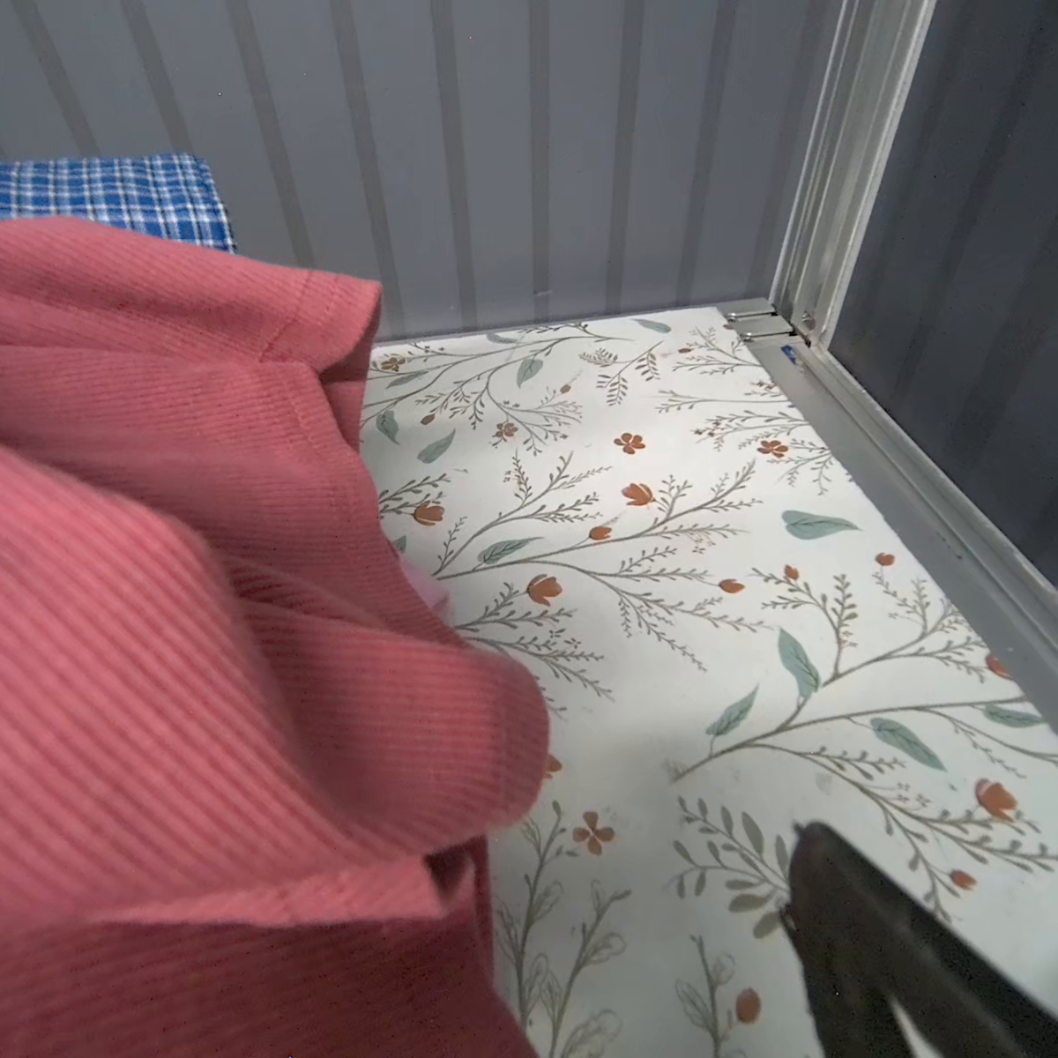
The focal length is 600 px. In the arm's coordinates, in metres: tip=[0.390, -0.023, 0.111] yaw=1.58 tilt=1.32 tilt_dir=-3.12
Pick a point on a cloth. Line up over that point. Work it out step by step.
Cloth: pixel (152, 196)
Spot straight below the gripper: (512, 1017)
Error right in the image ≈ -0.083 m
Error up in the image ≈ 0.128 m
Image right, in the arm's axes = (cos(yaw), sin(yaw)) = (cos(1.58), sin(1.58)) = (-0.009, 1.000)
Image up, in the arm's axes = (-sin(yaw), cos(yaw)) = (-1.000, -0.009)
Move = error right × image right + error up × image up = -0.083 × (-0.009, 1.000) + 0.128 × (-1.000, -0.009) = (-0.127, -0.084) m
Goal = tip + move = (0.390, -0.023) + (-0.127, -0.084) = (0.263, -0.107) m
Distance to move = √((-0.127)² + (-0.084)²) = 0.152 m
Lined up already (within 0.02 m)? 0.152 ≥ 0.02, so no
